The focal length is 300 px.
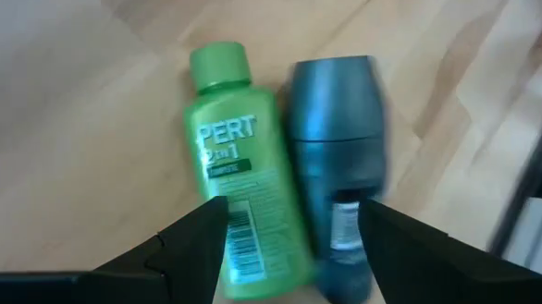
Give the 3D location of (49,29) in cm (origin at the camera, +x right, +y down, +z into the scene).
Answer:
(-8.9, -4.9, 11.8)

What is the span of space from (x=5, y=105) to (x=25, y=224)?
4.5cm

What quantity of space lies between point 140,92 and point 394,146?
15.2 cm

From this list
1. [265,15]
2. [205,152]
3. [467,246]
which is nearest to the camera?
[467,246]

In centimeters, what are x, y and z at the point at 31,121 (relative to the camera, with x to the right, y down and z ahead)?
(-9.2, -1.2, 11.3)

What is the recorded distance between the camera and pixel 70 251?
0.114 meters

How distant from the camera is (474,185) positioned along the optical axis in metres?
0.225

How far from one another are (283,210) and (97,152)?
0.080 m

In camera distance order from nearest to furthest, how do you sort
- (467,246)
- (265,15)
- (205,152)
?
(467,246) < (205,152) < (265,15)

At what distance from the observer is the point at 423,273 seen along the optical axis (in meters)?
0.070

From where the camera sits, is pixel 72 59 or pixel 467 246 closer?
pixel 467 246

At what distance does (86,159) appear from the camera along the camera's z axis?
12.0 cm

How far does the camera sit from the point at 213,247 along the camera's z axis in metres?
0.086

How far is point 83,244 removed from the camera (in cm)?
11.6

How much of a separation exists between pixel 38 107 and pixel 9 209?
39 millimetres

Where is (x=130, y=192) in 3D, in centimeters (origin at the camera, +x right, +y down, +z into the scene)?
(-6.0, 1.7, 12.6)

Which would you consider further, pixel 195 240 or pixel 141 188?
pixel 141 188

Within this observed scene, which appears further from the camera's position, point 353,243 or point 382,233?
point 353,243

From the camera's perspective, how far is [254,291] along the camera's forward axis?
0.381 feet

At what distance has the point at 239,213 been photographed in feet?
0.378

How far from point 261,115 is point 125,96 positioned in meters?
0.060

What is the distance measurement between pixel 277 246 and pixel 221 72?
0.074 meters

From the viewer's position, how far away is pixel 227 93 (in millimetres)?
120
